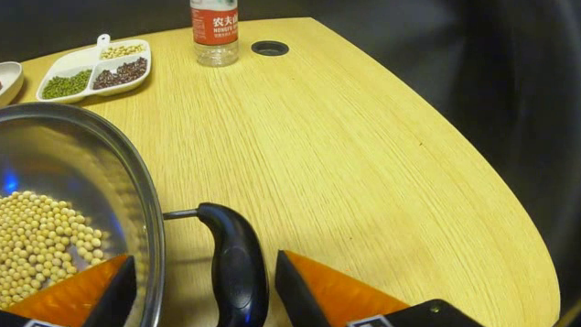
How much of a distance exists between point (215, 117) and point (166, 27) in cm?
30.0

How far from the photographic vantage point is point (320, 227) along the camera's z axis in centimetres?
20.2

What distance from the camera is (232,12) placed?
1.019 ft

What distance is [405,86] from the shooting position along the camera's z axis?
369 millimetres

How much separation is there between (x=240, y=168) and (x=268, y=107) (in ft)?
0.318

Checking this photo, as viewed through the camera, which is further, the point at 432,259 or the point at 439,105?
the point at 439,105

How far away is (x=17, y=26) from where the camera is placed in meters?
0.282

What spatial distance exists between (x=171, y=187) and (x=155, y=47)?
311 millimetres

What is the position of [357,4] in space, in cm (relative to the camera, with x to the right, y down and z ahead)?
(17.0, -36.9, 53.1)

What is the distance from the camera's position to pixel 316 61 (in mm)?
389

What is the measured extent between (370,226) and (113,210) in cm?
17.9

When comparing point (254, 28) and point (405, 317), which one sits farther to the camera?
point (254, 28)

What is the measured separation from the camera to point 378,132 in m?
0.290

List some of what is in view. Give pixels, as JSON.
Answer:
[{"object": "handle", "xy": [236, 278]}]

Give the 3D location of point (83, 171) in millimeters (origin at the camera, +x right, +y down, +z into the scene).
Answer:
(-141, 9, 166)

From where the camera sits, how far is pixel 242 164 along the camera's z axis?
238 millimetres

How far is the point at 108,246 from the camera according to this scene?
0.503 ft

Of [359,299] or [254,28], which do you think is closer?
[359,299]
